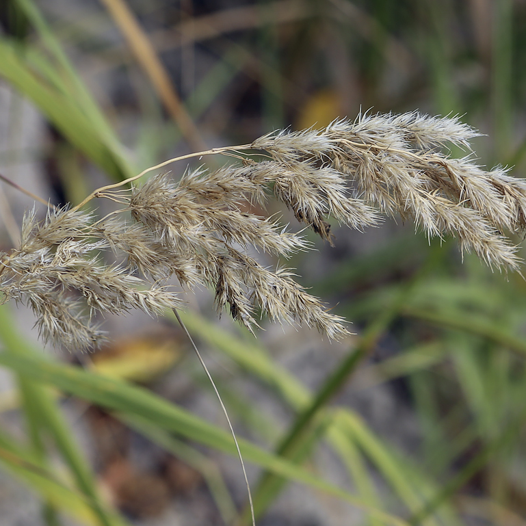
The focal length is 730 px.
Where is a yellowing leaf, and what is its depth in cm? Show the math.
Pixel: (137, 358)
Opposite edges: (92, 366), (181, 351)
Span in pixels = √((181 - 92)² + (366 - 351)²) = 90 px
Actual span ≈ 3.5 cm
Depth = focal length · actual span / span in pixels = 730 · 3.5 / 90 = 28.4 cm
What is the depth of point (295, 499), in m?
0.281
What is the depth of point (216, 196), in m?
0.103
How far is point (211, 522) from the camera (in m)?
0.272
